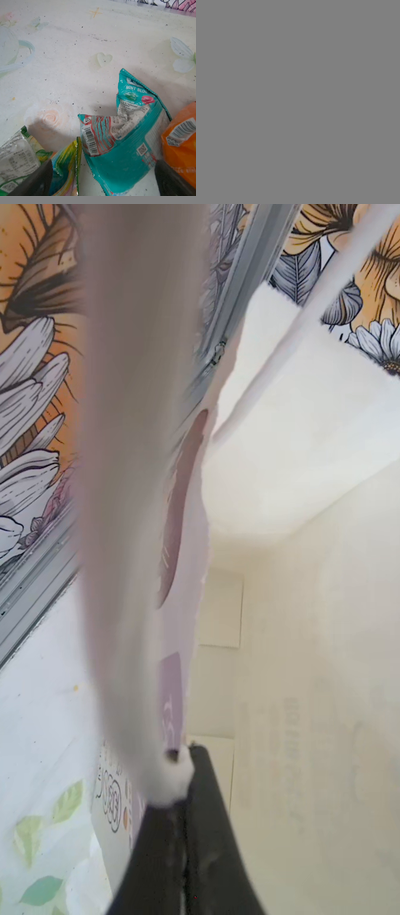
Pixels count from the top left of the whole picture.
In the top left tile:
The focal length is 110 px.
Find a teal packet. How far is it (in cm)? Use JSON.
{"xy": [121, 153], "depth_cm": 12.6}
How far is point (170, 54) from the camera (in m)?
0.23
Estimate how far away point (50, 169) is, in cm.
9.0
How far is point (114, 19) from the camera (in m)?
0.27
